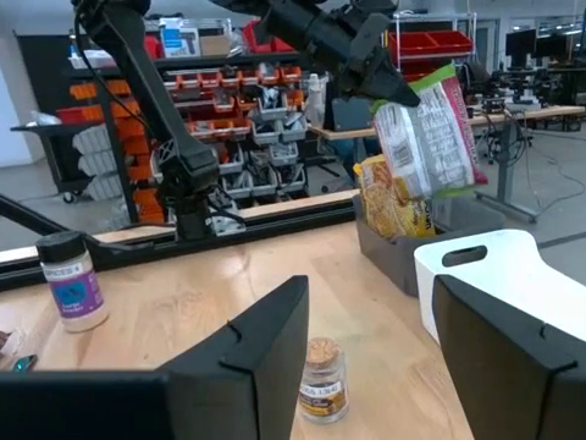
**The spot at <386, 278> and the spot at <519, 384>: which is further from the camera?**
the spot at <386, 278>

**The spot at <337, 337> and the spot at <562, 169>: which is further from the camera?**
the spot at <562, 169>

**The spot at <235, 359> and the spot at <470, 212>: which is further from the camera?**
the spot at <470, 212>

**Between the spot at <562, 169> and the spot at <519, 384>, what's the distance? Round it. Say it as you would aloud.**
four hundred thirty-eight centimetres

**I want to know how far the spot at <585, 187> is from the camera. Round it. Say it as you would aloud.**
three hundred seven centimetres

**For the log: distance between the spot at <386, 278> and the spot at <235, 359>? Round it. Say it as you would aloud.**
forty-eight centimetres

